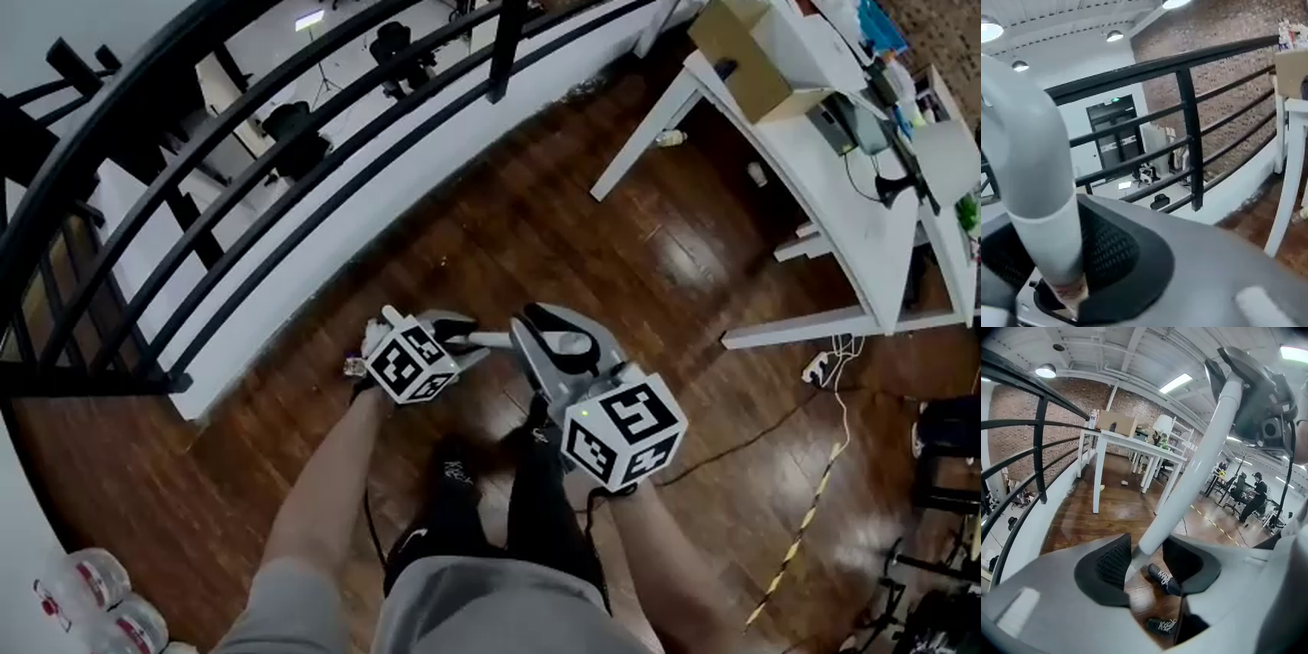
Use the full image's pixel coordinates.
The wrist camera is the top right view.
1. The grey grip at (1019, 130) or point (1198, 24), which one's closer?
the grey grip at (1019, 130)
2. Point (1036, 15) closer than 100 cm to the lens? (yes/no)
no
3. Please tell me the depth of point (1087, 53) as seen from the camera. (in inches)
186 in
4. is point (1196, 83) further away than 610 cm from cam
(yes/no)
no
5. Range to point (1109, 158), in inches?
265 in
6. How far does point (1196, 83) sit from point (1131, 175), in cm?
396 cm
